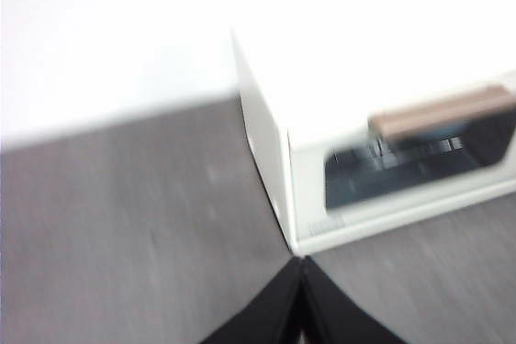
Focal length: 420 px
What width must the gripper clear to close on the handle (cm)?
approximately 2 centimetres
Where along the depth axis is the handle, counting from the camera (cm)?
approximately 36 centimetres
